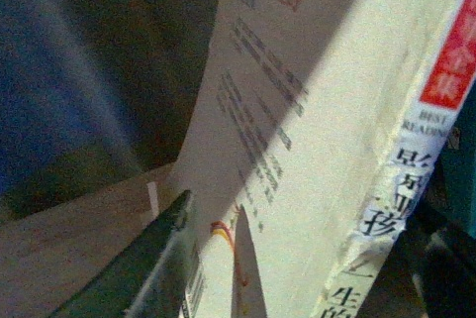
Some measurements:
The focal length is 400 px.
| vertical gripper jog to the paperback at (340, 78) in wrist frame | 3.5 cm up |
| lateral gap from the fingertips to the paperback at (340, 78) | 0.8 cm to the right |
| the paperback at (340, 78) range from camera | 8.5 cm |
